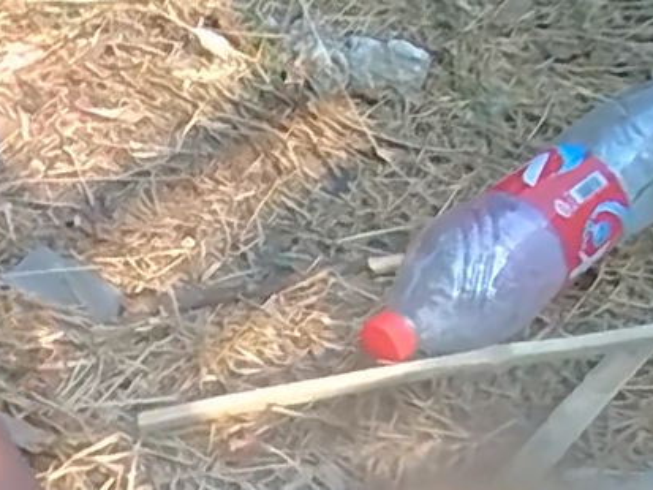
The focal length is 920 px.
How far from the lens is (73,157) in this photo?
698mm

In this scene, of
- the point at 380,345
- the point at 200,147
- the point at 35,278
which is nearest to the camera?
the point at 380,345

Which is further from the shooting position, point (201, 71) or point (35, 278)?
point (201, 71)

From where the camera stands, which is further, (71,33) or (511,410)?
(71,33)

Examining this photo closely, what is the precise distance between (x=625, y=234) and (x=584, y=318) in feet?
0.214

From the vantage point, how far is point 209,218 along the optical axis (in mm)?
663

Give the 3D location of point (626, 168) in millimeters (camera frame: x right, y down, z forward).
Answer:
(203, -52, 623)

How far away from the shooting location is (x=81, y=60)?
31.17 inches

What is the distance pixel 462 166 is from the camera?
0.733 m

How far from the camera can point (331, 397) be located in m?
0.521

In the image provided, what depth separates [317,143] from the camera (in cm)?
74.6

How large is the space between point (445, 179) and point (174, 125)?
0.221 meters

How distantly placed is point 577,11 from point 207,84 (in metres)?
0.417

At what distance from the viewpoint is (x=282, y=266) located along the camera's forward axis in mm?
623

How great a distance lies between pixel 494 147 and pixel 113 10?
1.226ft

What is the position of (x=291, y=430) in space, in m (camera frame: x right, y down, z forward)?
(-0.020, 0.104, 0.517)

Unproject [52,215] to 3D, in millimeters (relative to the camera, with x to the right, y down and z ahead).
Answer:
(-190, -20, 639)

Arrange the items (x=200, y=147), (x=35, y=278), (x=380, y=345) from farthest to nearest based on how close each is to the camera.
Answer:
(x=200, y=147)
(x=35, y=278)
(x=380, y=345)

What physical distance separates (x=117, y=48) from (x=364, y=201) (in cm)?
28.0

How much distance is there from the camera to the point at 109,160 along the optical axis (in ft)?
2.283

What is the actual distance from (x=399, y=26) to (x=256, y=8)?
0.137m

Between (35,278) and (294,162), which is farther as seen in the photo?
(294,162)

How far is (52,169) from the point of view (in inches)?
26.97
